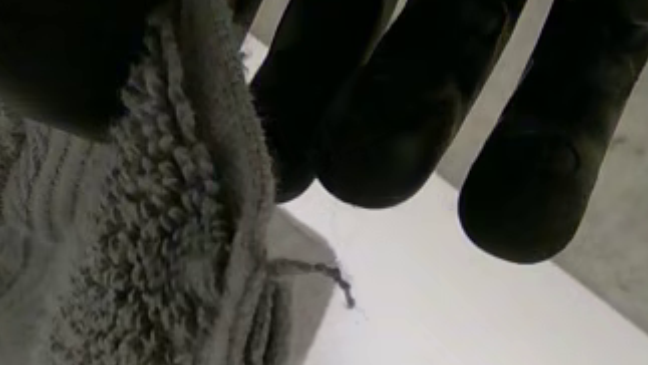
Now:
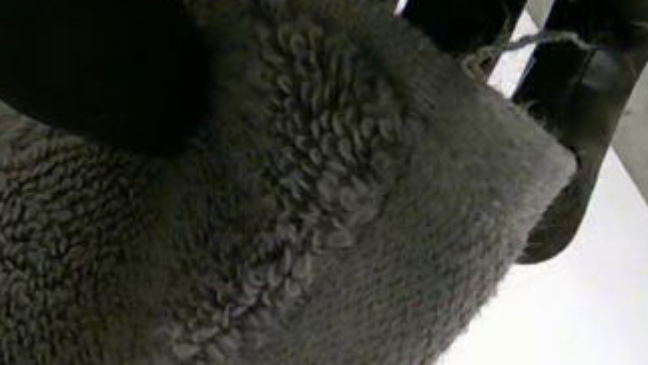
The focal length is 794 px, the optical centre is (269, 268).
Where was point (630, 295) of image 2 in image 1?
[581, 347]
